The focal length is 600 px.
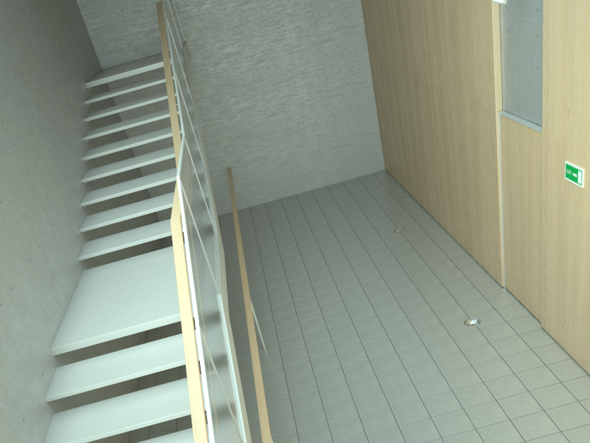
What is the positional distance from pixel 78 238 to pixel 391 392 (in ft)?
12.8

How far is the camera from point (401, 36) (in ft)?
32.7

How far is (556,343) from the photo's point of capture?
20.2 ft

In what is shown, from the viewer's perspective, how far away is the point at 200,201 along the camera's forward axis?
6.02 metres

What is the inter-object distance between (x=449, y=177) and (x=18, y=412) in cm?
652

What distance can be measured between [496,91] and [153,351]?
438cm

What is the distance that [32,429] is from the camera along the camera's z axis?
431cm

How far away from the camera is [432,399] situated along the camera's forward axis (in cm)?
575

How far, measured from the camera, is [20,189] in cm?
590

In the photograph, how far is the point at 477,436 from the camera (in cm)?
511

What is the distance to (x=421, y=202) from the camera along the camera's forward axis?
1065 centimetres

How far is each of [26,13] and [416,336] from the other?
19.6 feet

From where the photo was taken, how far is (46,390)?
4781 mm

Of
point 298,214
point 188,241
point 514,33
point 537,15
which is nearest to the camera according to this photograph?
point 188,241

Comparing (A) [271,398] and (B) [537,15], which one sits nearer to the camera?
(B) [537,15]

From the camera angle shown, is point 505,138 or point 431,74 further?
point 431,74

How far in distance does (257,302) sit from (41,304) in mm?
3797

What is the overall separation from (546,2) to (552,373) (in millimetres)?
3142

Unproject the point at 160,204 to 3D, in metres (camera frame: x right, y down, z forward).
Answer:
(-1.55, -0.17, 7.35)

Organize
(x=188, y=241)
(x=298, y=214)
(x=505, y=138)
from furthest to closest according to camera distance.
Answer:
(x=298, y=214)
(x=505, y=138)
(x=188, y=241)

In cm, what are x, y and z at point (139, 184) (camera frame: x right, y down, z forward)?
(-189, -41, 780)

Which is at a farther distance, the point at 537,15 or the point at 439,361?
the point at 439,361

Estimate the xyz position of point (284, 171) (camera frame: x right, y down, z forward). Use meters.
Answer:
(-0.20, -0.93, 12.82)
